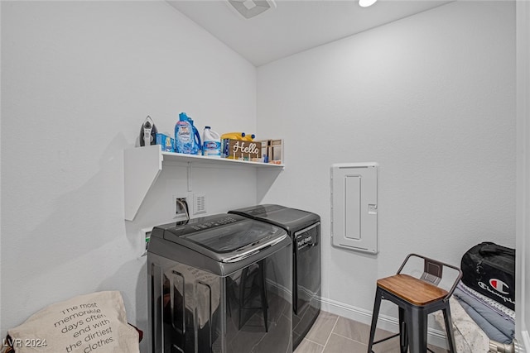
1. Before I go further, how long is the washer lid at (225, 236)?
2.2 feet.
2. Please tell me how long the clothes dryer at (301, 259) is.
3.1 feet.
3. I'm wondering whether the laundry detergent jug at (186, 135) is less wide than 0.7 feet.
Yep.
4. Depth reading at the white wall shelf at (153, 164)?
4.6 feet.
